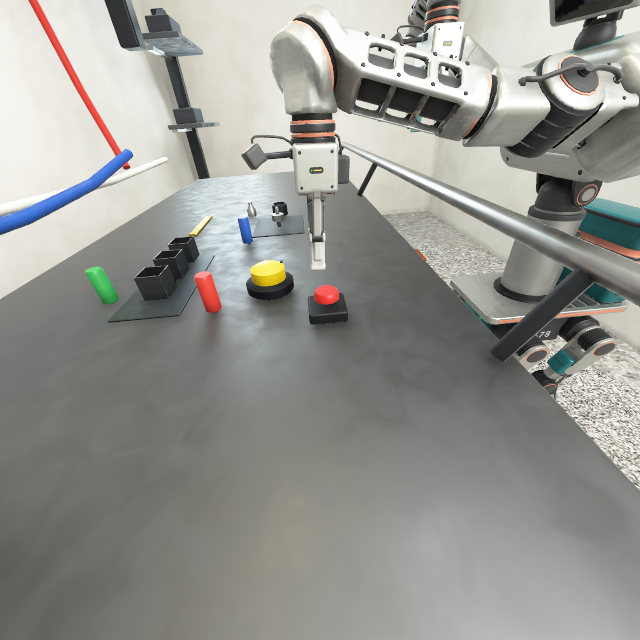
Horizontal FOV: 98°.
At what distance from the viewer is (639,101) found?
1.233 ft

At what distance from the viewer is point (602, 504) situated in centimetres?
26.6

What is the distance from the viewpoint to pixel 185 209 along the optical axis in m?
1.35

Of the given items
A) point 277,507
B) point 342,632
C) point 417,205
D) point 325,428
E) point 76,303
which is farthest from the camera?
point 417,205

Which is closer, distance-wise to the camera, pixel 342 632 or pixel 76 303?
pixel 342 632

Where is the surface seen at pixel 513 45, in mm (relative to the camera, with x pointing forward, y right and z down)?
(2109, 1465, -2078)

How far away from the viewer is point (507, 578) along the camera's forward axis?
228 millimetres

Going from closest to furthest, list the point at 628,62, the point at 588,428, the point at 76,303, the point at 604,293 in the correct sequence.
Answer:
the point at 628,62, the point at 76,303, the point at 604,293, the point at 588,428

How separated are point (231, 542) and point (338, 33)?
54.7 centimetres

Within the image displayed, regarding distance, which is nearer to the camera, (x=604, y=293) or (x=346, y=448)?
(x=346, y=448)

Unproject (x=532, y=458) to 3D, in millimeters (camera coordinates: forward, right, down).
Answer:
(304, 232, 151)

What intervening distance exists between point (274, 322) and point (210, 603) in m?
0.39

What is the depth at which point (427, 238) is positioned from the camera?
9.801ft

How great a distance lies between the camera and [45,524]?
0.928ft

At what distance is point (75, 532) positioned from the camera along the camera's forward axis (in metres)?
0.28

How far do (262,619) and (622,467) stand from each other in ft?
4.76

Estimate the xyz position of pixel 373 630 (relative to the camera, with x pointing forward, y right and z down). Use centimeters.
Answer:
(21.0, 4.0, 23.4)

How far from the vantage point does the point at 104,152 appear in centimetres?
170.2

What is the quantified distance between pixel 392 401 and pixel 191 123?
8.640ft

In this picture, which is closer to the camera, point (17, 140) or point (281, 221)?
point (281, 221)

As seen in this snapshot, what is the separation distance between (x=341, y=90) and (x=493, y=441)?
46.8 cm

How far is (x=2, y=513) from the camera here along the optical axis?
0.29m

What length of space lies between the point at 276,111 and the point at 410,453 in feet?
12.17
